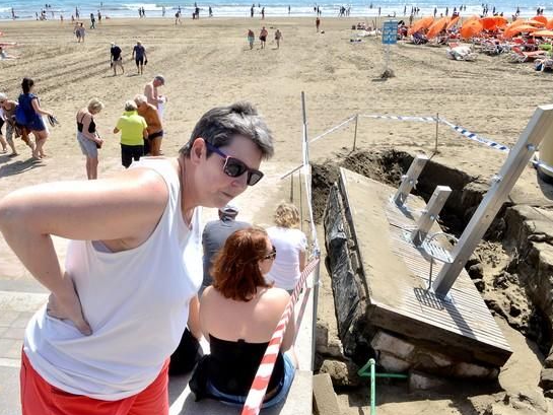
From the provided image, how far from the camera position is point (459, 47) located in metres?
25.7

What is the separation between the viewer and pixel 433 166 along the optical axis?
942 cm

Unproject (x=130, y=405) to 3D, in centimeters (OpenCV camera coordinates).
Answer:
(-52, 70, 176)

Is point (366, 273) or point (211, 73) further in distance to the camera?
point (211, 73)

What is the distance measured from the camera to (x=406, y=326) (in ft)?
16.1

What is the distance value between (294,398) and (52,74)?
2000 cm

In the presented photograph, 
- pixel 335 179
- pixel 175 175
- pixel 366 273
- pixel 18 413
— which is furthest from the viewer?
pixel 335 179

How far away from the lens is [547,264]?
5.80 metres

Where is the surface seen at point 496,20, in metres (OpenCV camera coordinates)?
(13.77, -11.68, 30.61)

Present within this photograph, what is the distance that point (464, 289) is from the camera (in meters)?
5.85

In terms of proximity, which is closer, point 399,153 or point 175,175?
point 175,175

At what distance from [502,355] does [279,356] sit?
10.1 feet

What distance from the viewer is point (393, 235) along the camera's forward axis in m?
6.74

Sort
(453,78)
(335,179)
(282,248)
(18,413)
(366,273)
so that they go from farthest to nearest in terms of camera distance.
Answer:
(453,78) > (335,179) > (366,273) > (282,248) > (18,413)

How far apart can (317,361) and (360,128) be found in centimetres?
826

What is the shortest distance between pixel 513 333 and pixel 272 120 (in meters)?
9.01

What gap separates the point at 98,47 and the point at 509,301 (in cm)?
2723

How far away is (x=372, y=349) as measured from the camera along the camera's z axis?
5.10 m

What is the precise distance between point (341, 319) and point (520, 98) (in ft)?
42.5

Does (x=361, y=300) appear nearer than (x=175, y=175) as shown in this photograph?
No

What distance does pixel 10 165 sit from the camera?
9971 mm

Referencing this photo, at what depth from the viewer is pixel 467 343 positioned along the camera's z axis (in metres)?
4.89

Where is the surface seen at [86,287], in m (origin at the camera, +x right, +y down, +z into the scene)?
(-0.59, 0.25, 1.55)
